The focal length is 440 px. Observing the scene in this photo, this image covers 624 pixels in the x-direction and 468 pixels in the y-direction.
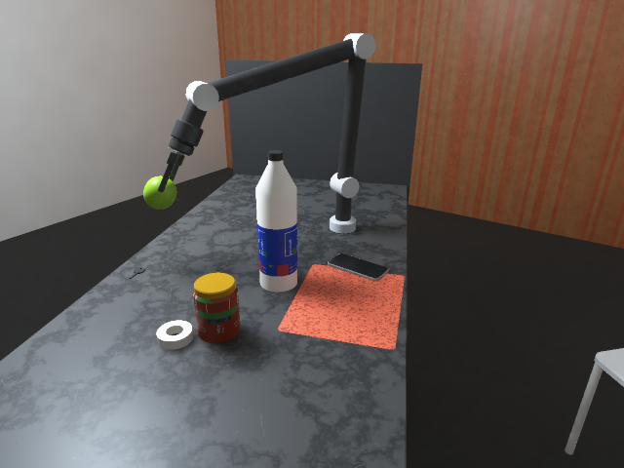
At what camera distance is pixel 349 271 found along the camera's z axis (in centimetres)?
107.4

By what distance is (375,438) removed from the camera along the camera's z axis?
2.081ft

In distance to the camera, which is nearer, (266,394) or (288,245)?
(266,394)

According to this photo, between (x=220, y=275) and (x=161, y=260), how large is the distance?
0.364m

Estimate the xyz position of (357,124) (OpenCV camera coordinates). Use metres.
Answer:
(0.123, -0.297, 1.185)

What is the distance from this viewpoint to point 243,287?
3.326 feet

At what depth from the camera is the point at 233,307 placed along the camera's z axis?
0.811 meters

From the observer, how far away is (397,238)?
1267mm

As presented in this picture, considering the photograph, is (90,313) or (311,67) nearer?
(90,313)

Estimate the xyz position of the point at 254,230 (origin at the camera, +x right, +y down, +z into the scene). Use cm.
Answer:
(-17.1, -1.0, 131.0)

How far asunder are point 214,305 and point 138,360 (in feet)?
0.542

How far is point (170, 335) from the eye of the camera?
816 mm

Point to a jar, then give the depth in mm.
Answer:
(216, 307), 788 mm

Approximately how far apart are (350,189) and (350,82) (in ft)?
0.944

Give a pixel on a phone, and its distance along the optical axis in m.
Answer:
(358, 267), 1.086 m

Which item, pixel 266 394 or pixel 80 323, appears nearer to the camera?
pixel 266 394

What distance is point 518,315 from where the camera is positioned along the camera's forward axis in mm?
2529

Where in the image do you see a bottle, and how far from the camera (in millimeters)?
(277, 226), 930 millimeters

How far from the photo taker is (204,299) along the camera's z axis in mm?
787

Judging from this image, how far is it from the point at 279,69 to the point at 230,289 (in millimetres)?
553
